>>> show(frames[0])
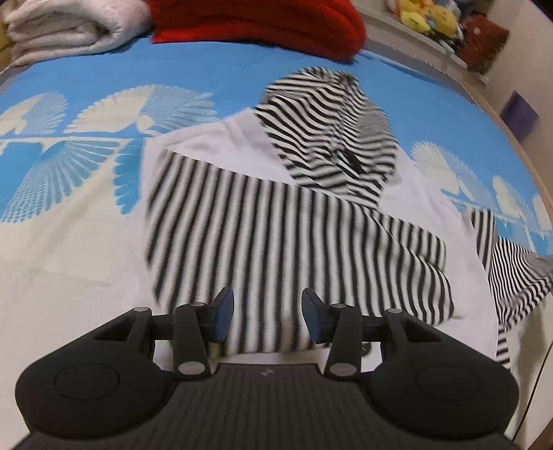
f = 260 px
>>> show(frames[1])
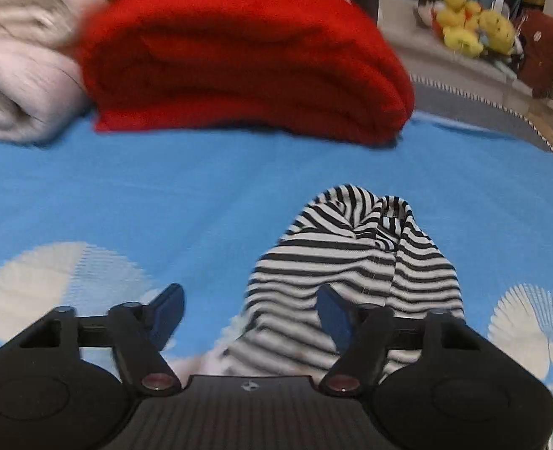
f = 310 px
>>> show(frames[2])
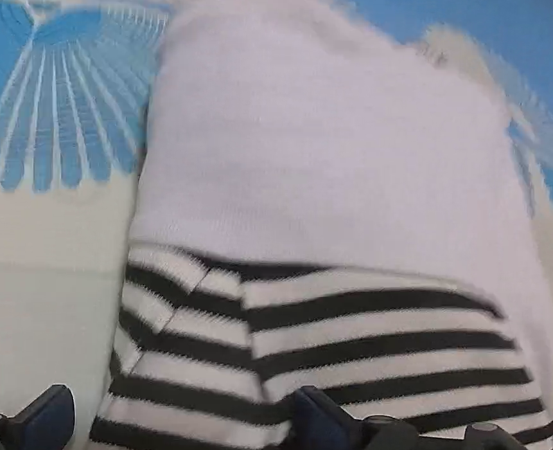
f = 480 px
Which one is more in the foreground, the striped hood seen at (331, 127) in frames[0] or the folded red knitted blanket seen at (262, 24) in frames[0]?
The striped hood.

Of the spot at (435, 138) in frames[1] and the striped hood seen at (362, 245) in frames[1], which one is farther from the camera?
The spot at (435, 138) in frames[1].

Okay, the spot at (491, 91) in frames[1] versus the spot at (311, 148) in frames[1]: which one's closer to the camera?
The spot at (311, 148) in frames[1].

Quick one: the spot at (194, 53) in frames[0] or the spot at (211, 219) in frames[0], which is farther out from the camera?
The spot at (194, 53) in frames[0].

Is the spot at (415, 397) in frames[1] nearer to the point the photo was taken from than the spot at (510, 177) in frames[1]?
Yes.

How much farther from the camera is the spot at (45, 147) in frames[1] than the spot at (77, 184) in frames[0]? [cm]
19.2cm.

